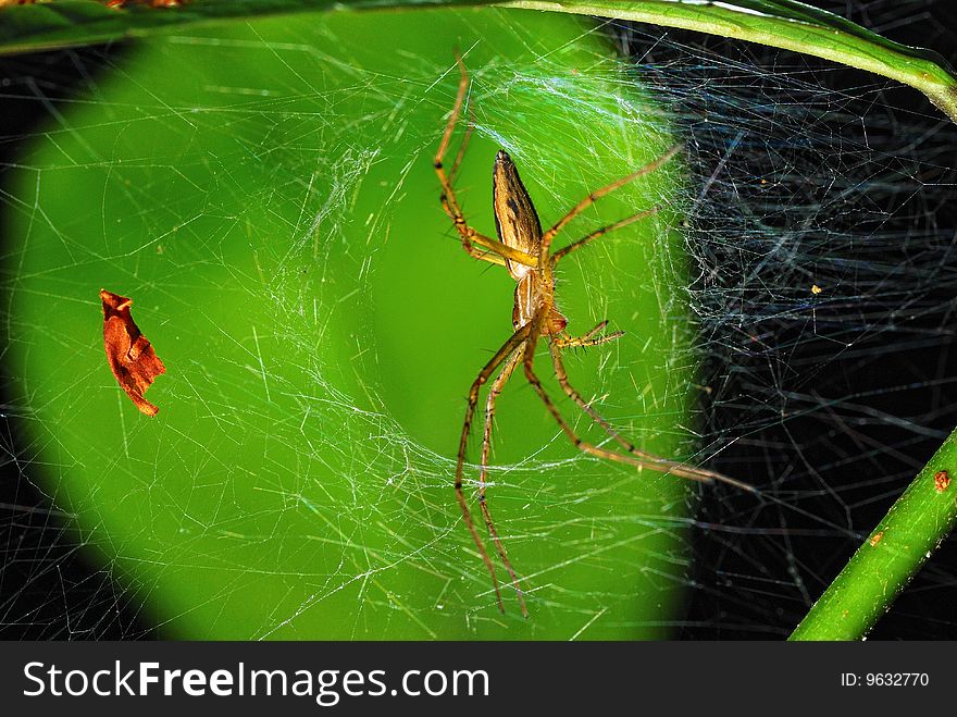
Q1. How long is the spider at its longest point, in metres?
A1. 0.040 metres

